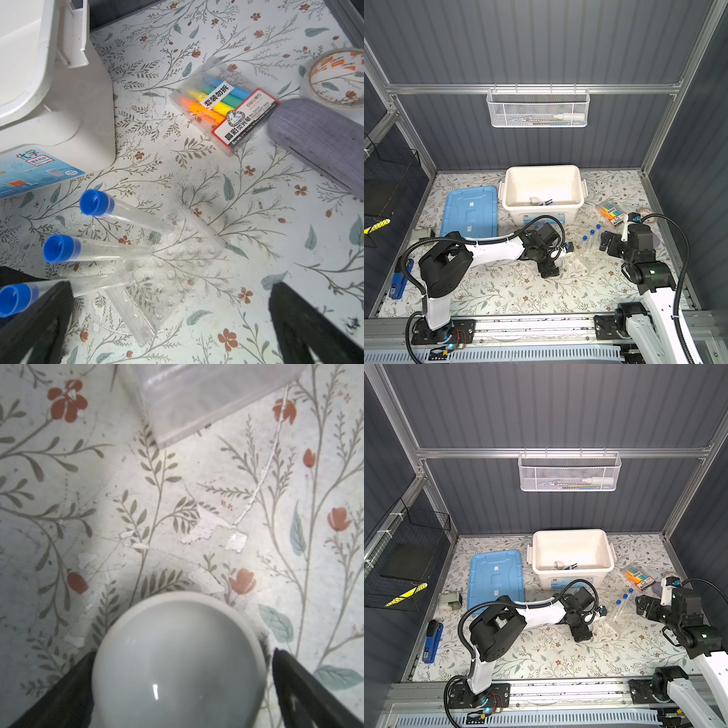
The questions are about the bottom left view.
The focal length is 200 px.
The camera sees pixel column 17, row 422 at a depth of 96 millimeters.
The estimated depth of pixel column 185, row 569 from the camera is 100 millimeters.
Pixel column 256, row 525 and pixel column 230, row 410 are 53 millimeters apart.
In the real scene, pixel column 185, row 569 and pixel column 32, row 478 are separated by 82 millimeters, point to point.
As the crow flies, pixel column 287, row 453 to pixel column 17, row 422 is 129 millimeters.
